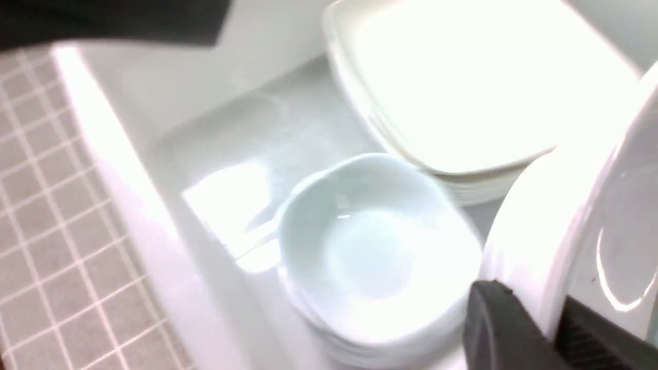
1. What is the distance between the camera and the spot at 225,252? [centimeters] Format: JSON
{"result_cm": 44.4}
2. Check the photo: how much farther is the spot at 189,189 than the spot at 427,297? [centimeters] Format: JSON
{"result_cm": 17.4}
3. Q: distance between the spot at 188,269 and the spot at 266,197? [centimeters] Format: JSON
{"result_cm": 19.1}
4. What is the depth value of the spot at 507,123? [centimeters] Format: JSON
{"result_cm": 42.3}
